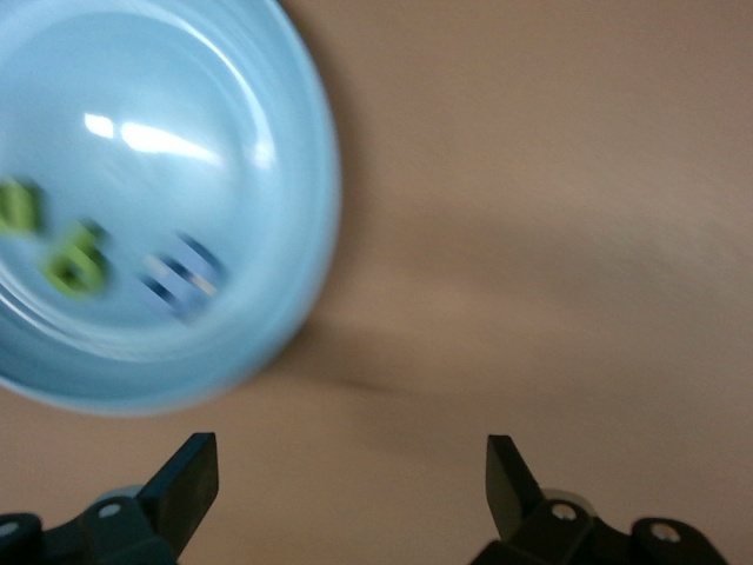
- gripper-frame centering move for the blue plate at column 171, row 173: left by 80 mm; up by 108 mm
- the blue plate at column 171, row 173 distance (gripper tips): 141 mm
